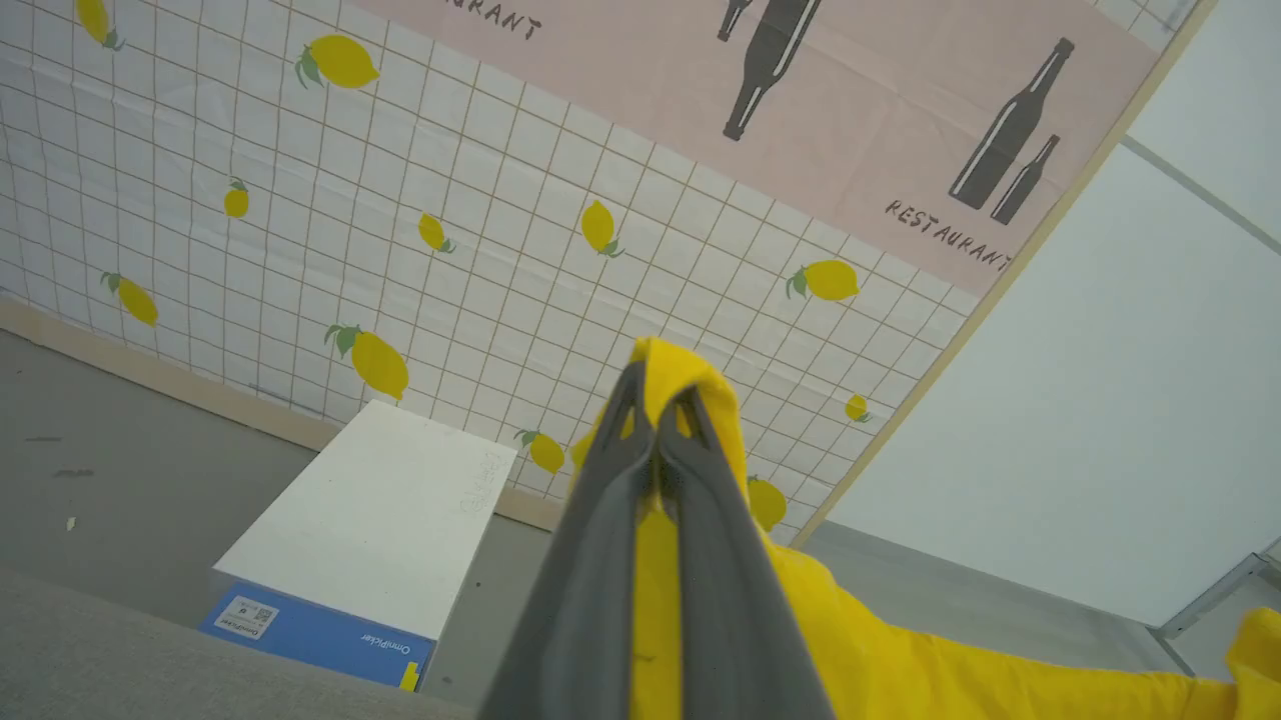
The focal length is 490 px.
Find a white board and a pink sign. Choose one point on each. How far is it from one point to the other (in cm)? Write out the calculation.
White board: at (362, 543), depth ≈ 51.1 cm
Pink sign: at (914, 113), depth ≈ 50.8 cm
Offset in the image plane ≈ 74.5 cm
Depth offset = 51.1 − 50.8 = 0.3 cm
Total distance = √(offset in the image plane² + depth offset²) = √(74.5² + 0.3²) = 74.5 cm
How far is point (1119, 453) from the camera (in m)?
0.91
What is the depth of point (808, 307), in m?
0.60
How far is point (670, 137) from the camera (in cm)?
52.2
